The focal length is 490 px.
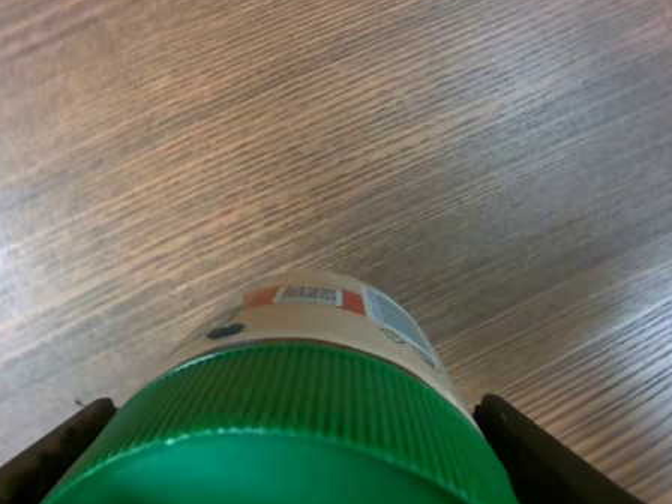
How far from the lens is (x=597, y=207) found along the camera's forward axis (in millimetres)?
239

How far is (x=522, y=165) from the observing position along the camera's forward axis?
0.227 m

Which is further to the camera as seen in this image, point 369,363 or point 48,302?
point 48,302

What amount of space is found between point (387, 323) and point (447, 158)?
0.138m

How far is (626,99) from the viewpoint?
0.234 meters

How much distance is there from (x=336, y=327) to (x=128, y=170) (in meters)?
0.140

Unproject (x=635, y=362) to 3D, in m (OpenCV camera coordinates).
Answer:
(0.152, 0.056, 0.257)

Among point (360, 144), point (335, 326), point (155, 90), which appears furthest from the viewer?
point (360, 144)

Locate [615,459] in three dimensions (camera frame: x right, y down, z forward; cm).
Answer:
(14.6, 10.9, 26.3)

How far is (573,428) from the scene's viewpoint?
0.834 feet

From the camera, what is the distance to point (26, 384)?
18.8cm

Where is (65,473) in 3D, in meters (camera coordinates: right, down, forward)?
(-0.038, 0.031, 0.065)

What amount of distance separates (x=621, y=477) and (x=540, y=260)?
0.132m

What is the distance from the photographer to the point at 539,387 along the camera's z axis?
0.246 metres

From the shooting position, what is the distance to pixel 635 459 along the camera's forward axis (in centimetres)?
26.6

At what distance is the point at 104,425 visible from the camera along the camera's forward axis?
0.255 feet

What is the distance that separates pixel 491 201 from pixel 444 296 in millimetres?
48

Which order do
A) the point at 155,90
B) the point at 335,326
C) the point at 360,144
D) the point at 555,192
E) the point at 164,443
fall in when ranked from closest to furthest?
1. the point at 164,443
2. the point at 335,326
3. the point at 155,90
4. the point at 360,144
5. the point at 555,192

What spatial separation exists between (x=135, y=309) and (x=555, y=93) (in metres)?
0.207

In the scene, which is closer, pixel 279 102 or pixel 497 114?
pixel 279 102

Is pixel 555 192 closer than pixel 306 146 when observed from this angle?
No

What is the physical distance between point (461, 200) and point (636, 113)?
9.6cm

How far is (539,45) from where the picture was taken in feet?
0.723
